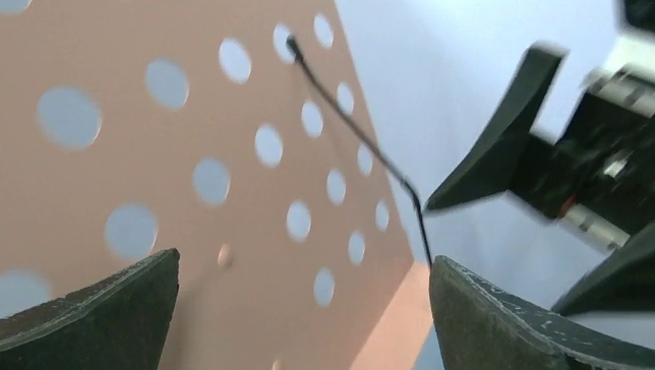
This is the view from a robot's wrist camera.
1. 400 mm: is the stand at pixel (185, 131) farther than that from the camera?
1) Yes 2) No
2
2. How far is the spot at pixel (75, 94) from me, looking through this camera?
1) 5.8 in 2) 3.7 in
1
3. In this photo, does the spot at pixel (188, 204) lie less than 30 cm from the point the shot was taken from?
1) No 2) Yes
2
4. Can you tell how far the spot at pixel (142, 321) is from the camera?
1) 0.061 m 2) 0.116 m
2
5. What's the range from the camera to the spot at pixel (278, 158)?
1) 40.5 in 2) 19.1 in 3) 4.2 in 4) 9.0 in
4
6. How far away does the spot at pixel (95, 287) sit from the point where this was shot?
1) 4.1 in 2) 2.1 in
1
